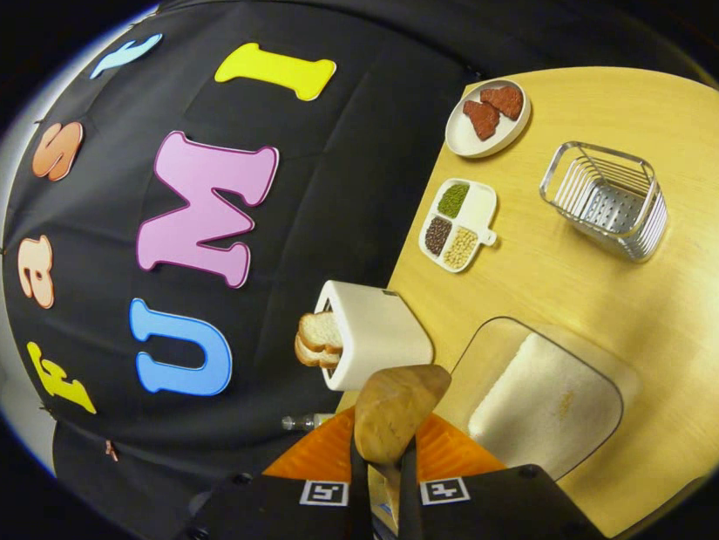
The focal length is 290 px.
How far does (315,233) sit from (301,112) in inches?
13.43

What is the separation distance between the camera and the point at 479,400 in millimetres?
311

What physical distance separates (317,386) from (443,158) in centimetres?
76.2

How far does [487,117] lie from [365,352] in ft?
1.618

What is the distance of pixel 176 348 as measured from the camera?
0.588 metres

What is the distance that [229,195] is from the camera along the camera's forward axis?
0.558 m

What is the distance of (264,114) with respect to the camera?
0.527 m

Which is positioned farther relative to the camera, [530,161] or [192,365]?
[192,365]

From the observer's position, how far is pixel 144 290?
1.738 feet

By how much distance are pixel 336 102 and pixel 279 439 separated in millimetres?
1086

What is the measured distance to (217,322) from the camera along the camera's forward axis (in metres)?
0.613

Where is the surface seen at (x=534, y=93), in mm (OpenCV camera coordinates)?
(286, -349, 307)

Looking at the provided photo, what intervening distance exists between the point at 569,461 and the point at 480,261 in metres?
0.337

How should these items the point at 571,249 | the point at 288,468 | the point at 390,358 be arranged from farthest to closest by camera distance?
the point at 390,358 > the point at 571,249 > the point at 288,468

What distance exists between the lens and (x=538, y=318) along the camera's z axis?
278 millimetres

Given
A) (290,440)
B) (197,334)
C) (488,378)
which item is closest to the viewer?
(488,378)

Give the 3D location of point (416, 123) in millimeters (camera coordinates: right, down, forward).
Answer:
(142, -446, 637)

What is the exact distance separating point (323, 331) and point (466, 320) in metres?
0.217

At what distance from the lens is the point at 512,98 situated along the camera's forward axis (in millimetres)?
325

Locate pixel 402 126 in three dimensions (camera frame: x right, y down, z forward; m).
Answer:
(0.103, -0.423, 0.629)

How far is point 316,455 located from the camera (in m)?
0.081

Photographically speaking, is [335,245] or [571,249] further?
[335,245]

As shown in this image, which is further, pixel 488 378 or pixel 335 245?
pixel 335 245
